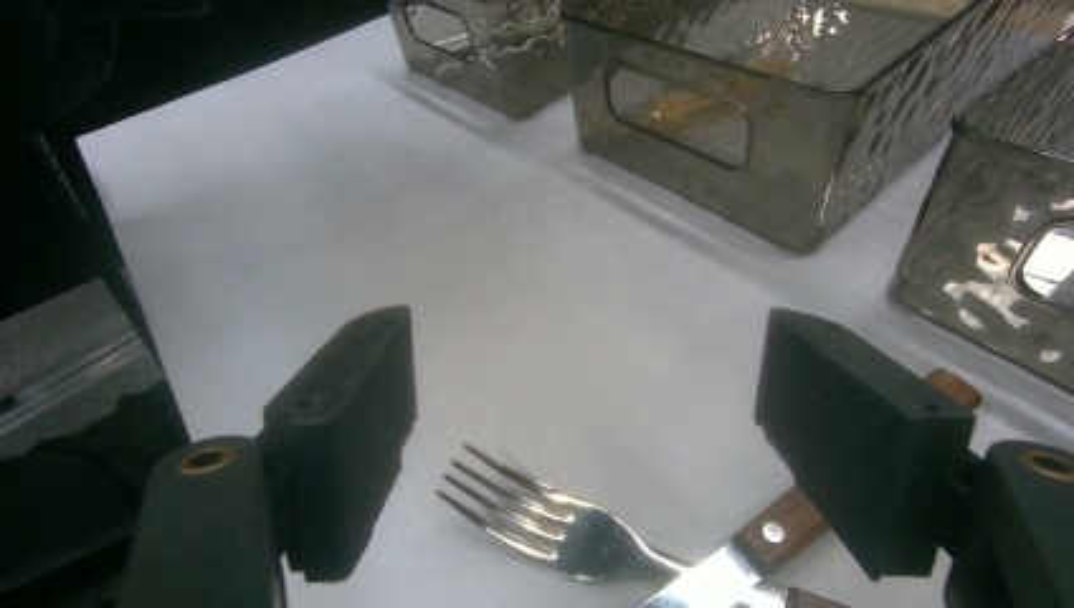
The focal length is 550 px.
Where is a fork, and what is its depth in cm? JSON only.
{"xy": [553, 525], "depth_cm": 17.8}
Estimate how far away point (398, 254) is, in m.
0.28
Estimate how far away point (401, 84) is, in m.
0.42
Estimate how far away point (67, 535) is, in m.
0.23
